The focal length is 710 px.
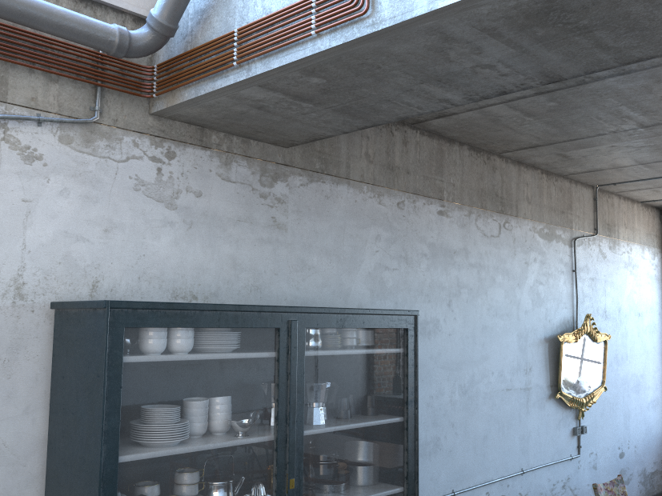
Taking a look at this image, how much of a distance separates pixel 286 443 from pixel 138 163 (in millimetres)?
1834

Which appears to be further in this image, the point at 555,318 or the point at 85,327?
the point at 555,318

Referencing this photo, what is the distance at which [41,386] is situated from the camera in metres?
3.68

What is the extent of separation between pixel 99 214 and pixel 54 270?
41 cm

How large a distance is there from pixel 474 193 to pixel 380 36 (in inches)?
151

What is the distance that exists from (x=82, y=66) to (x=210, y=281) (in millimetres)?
1454

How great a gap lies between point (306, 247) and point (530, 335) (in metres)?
3.23

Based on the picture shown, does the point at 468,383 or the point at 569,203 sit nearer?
the point at 468,383

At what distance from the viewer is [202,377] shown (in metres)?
3.71

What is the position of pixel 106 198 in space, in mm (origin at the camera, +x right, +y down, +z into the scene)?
(-1258, -276, 4013)

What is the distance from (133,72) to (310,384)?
82.8 inches

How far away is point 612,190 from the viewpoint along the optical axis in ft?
29.1

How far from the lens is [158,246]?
13.9 feet

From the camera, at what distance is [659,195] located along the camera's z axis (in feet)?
30.0

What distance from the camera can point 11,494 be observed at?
11.6 feet

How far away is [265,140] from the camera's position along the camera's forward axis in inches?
189

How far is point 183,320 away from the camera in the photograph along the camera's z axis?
363 centimetres

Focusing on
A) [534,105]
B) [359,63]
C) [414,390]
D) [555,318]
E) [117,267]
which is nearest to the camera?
[359,63]

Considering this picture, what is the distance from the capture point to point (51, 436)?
3.60 metres

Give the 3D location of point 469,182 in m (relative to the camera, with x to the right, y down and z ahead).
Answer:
(1.30, -0.62, 6.64)

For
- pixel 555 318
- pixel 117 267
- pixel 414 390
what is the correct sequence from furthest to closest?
pixel 555 318
pixel 414 390
pixel 117 267

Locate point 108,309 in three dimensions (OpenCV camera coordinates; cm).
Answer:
(-103, 28, 333)

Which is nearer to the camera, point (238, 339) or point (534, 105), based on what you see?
point (238, 339)
